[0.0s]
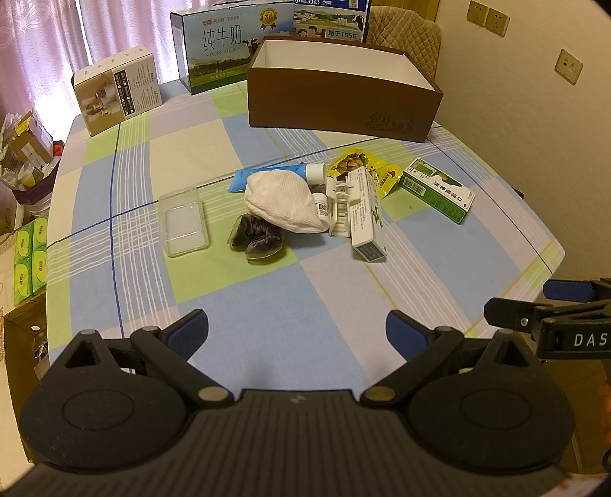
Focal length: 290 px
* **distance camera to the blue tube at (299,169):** 14 inches
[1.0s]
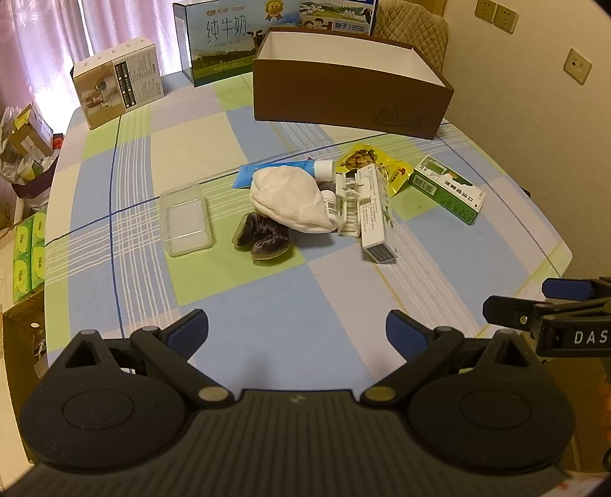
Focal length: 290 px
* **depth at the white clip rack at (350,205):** 13 inches
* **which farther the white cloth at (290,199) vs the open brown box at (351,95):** The open brown box
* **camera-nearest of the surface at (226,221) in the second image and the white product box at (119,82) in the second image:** The surface at (226,221) in the second image
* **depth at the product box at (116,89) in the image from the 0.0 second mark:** 17 inches
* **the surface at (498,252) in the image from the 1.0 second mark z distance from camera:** 13 inches
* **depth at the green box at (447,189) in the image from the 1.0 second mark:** 14 inches
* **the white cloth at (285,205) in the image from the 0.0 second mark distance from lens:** 12 inches
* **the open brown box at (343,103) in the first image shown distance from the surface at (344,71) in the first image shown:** 10 inches
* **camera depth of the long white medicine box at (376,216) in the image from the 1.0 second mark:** 12 inches
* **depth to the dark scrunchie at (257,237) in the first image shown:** 13 inches
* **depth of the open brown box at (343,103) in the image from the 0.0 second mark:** 17 inches
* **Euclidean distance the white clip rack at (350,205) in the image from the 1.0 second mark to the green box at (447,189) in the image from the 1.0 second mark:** 6 inches
